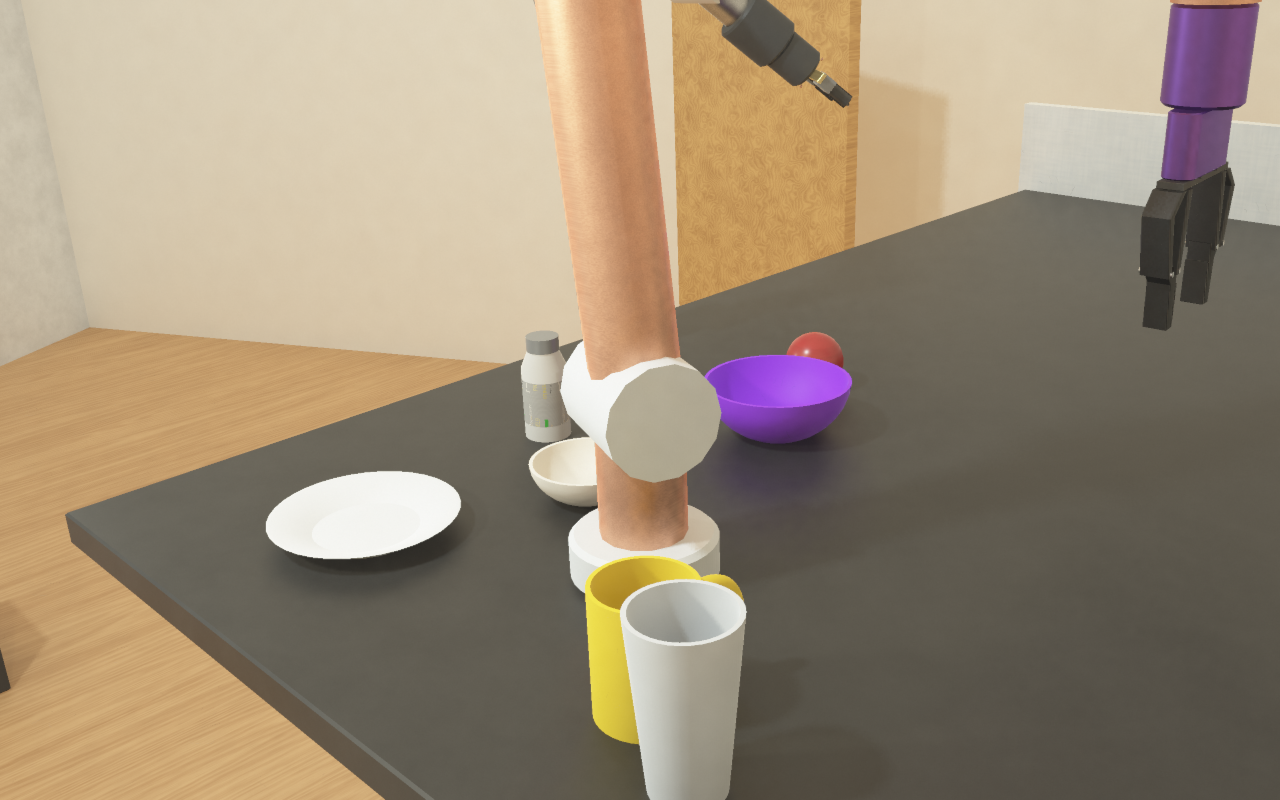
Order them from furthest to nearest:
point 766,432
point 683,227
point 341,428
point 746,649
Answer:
point 683,227
point 341,428
point 766,432
point 746,649

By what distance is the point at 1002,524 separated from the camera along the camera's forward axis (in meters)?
0.96

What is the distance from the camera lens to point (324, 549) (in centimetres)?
95.4

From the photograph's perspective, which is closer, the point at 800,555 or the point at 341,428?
the point at 800,555

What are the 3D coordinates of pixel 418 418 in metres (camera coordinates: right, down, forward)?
(-0.214, 0.018, 1.209)

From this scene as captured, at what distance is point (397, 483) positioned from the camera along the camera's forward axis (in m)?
1.04

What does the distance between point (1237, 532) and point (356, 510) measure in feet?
2.25

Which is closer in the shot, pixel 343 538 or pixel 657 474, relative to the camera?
pixel 657 474

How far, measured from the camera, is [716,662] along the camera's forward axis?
0.63m

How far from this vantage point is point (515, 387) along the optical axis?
1.28 m

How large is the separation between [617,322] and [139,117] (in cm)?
350.0

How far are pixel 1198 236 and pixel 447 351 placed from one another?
294.4cm

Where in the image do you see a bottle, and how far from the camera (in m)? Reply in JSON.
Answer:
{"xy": [544, 388], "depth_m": 1.124}

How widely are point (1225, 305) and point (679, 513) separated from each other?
875 millimetres

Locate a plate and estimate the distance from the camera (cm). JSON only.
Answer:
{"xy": [363, 515], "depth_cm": 101.0}

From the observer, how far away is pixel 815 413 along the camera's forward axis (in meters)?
1.08

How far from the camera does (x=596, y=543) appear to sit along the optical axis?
886mm

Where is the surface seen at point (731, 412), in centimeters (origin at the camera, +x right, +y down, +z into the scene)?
(8.0, 1.1, 109.2)

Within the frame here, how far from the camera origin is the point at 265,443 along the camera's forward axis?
10.633ft
